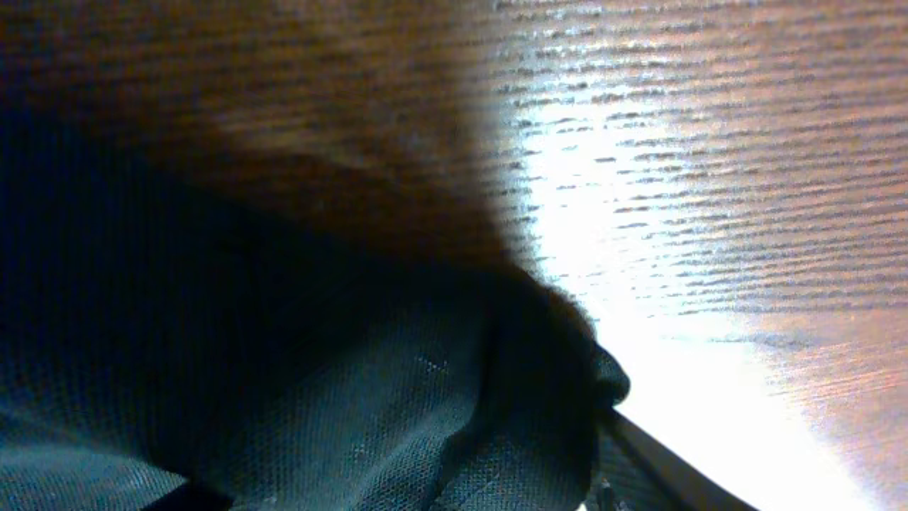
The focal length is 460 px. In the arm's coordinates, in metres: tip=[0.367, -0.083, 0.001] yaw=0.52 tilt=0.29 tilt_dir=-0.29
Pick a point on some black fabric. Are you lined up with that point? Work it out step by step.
Black fabric: pixel (260, 362)
Where the gripper would land: (448, 423)
Gap right in the image ≈ -0.029 m
Gap up in the image ≈ 0.032 m
Image right, in the arm's axes = (cos(yaw), sin(yaw)) = (cos(0.52), sin(0.52)) = (0.868, 0.497)
Image up, in the arm's axes = (-sin(yaw), cos(yaw)) = (-0.497, 0.868)
Move = gap right * image right + gap up * image up = -0.029 * (0.868, 0.497) + 0.032 * (-0.497, 0.868) = (-0.041, 0.013) m
Target = tip + move = (0.367, -0.083) + (-0.041, 0.013) = (0.326, -0.070) m
Length of the move = sqrt((-0.041)^2 + 0.013^2) = 0.043 m
Lined up (within 0.02 m)? 0.043 >= 0.02, so no
